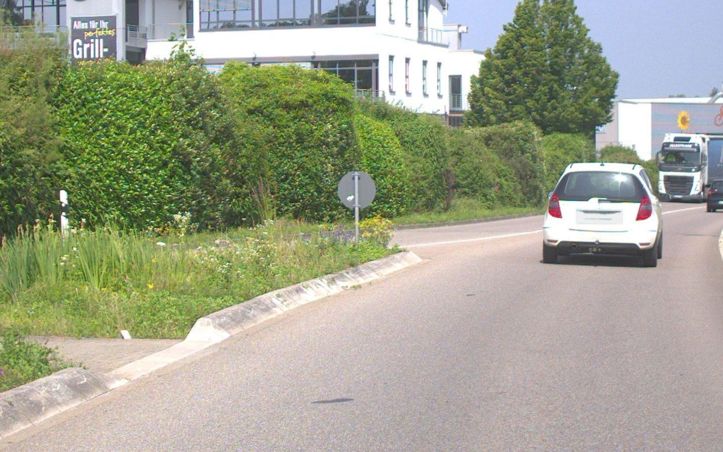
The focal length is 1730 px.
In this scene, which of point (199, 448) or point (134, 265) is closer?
point (199, 448)

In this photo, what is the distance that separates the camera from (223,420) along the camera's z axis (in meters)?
10.5

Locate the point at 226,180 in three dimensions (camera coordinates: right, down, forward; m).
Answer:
(-2.87, -0.96, 36.65)

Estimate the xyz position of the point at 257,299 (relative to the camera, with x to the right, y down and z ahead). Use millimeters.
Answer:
(-1010, 711, 16729)

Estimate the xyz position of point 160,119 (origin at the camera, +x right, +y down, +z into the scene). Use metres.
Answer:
(-3.98, -2.09, 34.02)

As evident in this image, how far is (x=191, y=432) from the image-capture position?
983 centimetres

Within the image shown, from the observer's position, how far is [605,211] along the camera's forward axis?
25914 mm

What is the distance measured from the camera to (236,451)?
9294mm

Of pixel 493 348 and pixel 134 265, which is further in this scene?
pixel 134 265

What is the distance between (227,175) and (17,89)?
264 inches

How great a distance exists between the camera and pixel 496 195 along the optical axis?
60009 mm

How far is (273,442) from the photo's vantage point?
9622 mm

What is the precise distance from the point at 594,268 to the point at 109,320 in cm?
1050

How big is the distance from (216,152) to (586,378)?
2395 centimetres

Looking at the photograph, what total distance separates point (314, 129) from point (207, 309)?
26295 mm

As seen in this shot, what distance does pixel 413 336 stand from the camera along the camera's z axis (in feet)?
49.3

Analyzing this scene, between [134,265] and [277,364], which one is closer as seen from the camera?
[277,364]

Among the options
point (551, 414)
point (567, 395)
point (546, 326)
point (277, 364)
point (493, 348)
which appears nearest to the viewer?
point (551, 414)

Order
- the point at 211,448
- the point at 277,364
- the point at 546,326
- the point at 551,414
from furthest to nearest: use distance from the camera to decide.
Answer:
1. the point at 546,326
2. the point at 277,364
3. the point at 551,414
4. the point at 211,448

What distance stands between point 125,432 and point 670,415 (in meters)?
3.32

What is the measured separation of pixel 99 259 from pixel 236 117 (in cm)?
1975

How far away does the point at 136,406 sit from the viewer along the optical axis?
10.8 m

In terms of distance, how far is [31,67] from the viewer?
32072mm
